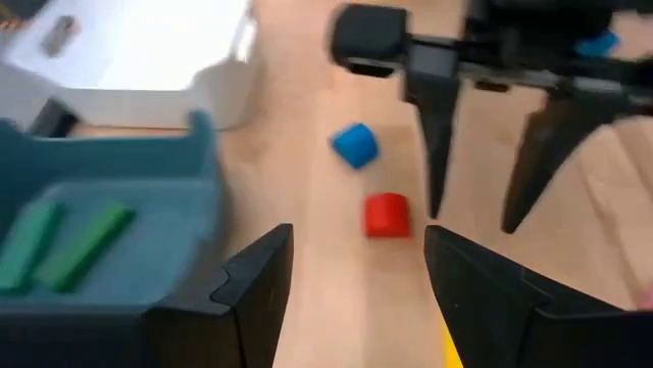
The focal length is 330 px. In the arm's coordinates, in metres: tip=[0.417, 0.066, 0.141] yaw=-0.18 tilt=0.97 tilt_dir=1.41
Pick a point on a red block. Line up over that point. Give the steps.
Red block: pixel (386, 205)
Where the gripper would land: (353, 337)
Gap right in the image ≈ 0.029 m
Gap up in the image ≈ 0.089 m
Image right, in the arm's axes = (cos(yaw), sin(yaw)) = (cos(-0.18), sin(-0.18)) = (0.984, -0.179)
Image up, in the arm's axes = (-sin(yaw), cos(yaw)) = (0.179, 0.984)
Move = gap right × image right + gap up × image up = 0.029 × (0.984, -0.179) + 0.089 × (0.179, 0.984) = (0.044, 0.082) m
Goal = tip + move = (0.417, 0.066) + (0.044, 0.082) = (0.461, 0.148) m
Length of the move = √(0.044² + 0.082²) = 0.093 m
Lined up already (within 0.02 m)? 0.093 ≥ 0.02, so no
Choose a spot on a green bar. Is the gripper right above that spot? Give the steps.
Green bar: pixel (68, 264)
Where the gripper would land: (353, 337)
Gap right in the image ≈ -0.212 m
Gap up in the image ≈ 0.049 m
Image right, in the arm's axes = (cos(yaw), sin(yaw)) = (cos(-0.18), sin(-0.18)) = (0.984, -0.179)
Image up, in the arm's axes = (-sin(yaw), cos(yaw)) = (0.179, 0.984)
Move = gap right × image right + gap up × image up = -0.212 × (0.984, -0.179) + 0.049 × (0.179, 0.984) = (-0.200, 0.086) m
Goal = tip + move = (0.417, 0.066) + (-0.200, 0.086) = (0.217, 0.152) m
Length of the move = √((-0.200)² + 0.086²) = 0.218 m
Lined up (within 0.02 m)? 0.218 ≥ 0.02, so no
